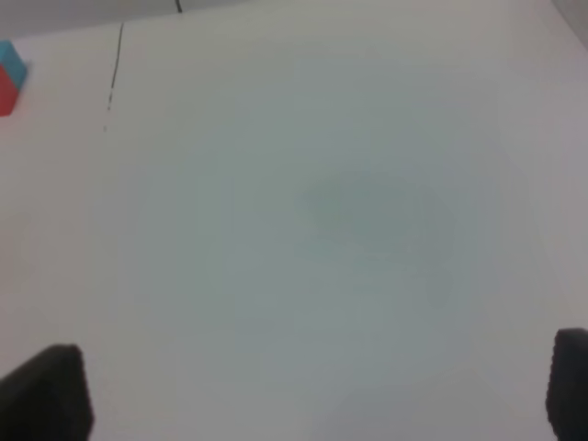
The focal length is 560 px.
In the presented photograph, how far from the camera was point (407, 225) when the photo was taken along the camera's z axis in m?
0.445

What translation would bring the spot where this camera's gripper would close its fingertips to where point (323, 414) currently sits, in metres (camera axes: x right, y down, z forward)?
(0.015, 0.093, 0.236)

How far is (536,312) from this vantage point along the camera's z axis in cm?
38.8

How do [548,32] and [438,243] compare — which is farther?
[548,32]

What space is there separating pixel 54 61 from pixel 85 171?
7.71 inches

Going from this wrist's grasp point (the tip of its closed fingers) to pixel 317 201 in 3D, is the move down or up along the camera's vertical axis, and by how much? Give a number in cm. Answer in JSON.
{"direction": "up", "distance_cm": 4.6}

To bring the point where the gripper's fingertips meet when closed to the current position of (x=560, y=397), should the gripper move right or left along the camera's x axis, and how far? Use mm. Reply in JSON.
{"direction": "right", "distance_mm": 52}

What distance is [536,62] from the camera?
56.1 centimetres

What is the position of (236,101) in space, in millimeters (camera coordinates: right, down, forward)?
(-60, -121, 564)

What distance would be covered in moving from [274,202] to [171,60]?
9.74 inches

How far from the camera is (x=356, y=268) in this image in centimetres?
42.4

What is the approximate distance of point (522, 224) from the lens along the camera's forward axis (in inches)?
17.17

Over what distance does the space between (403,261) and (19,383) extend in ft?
1.151

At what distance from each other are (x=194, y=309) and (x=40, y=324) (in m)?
0.114

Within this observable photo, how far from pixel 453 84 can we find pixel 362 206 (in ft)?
0.591

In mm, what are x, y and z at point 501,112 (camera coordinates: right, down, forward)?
(189, -100, 519)

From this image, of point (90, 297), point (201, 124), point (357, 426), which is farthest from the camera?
point (201, 124)

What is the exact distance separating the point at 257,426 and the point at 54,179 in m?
0.303

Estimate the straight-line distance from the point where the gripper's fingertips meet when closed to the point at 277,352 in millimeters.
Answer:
273

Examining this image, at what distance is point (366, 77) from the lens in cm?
57.0

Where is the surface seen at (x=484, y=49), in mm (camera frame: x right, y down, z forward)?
(194, -178, 582)

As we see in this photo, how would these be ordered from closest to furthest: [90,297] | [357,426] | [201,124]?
[357,426], [90,297], [201,124]

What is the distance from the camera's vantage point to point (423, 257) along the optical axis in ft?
1.394

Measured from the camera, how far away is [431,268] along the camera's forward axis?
1.371ft

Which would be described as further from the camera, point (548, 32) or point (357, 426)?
point (548, 32)

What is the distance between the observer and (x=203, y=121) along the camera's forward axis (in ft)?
1.800

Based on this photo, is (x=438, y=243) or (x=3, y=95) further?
(x=3, y=95)
